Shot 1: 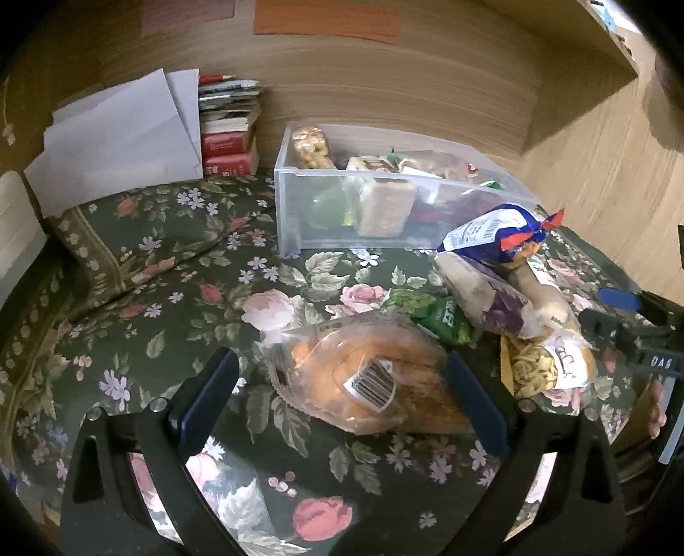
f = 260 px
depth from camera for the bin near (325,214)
It's 19.4 cm away.

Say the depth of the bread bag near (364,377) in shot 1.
Roughly 10.0 cm from the viewpoint.

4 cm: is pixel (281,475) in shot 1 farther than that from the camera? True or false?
True.

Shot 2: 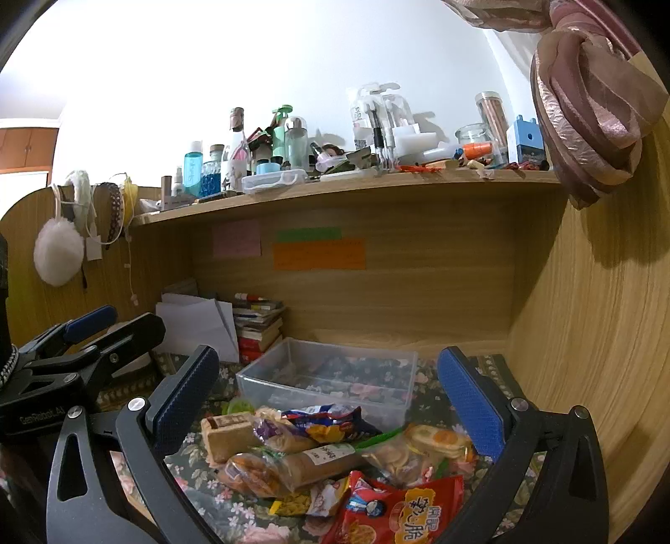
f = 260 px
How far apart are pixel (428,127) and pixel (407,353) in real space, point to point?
Somewhere around 44.5 cm.

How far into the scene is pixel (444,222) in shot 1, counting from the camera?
Its depth is about 21.5 cm.

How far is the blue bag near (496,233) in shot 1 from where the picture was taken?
Roughly 15.2 cm from the viewpoint.

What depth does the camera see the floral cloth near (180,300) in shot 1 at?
I'd estimate 15.6 cm.

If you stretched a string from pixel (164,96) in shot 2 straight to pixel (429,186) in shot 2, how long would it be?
~94.9 cm

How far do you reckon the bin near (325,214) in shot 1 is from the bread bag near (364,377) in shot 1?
I get 13.0 cm.

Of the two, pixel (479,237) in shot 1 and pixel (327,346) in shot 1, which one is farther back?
Pixel (479,237) in shot 1 is farther.

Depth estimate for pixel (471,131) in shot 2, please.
Around 30.6 cm.

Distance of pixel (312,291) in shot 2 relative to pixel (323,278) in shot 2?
Roughly 4.1 cm in a straight line.

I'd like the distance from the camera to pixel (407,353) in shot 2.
The camera is 41.4 cm from pixel (407,353) in shot 2.

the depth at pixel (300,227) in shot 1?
Its depth is about 19.9 cm.

